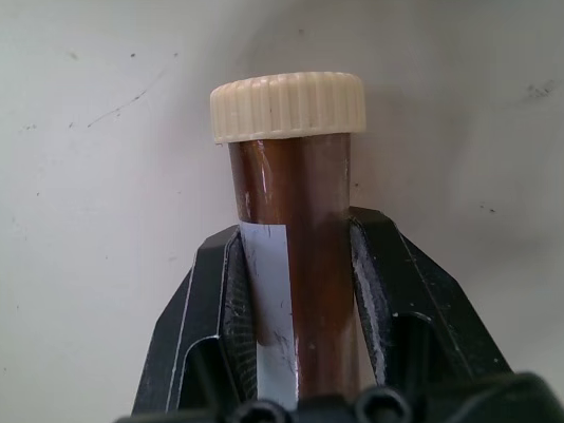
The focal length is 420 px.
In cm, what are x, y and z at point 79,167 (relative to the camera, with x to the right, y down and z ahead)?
(-5.8, -1.3, 11.5)

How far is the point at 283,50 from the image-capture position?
101 millimetres

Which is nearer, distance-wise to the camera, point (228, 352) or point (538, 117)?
point (228, 352)

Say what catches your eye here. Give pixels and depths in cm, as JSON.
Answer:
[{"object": "cream cap", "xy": [288, 108], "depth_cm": 7.8}]

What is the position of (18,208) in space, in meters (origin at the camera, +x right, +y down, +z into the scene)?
(-0.079, -0.001, 0.120)

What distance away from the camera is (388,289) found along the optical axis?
0.233ft

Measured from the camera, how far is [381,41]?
9.9 cm

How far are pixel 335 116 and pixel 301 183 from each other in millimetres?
14

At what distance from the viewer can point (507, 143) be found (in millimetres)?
101

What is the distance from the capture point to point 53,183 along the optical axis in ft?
0.385

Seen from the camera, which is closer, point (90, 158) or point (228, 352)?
point (228, 352)

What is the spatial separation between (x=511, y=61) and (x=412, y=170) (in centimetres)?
3.4

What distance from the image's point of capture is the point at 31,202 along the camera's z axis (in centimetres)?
11.9

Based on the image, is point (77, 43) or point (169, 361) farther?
point (77, 43)

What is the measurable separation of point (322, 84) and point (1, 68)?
0.096m

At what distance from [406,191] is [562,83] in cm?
4.3

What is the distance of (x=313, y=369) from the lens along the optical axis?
0.294 feet

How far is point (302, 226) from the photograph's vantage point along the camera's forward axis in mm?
84
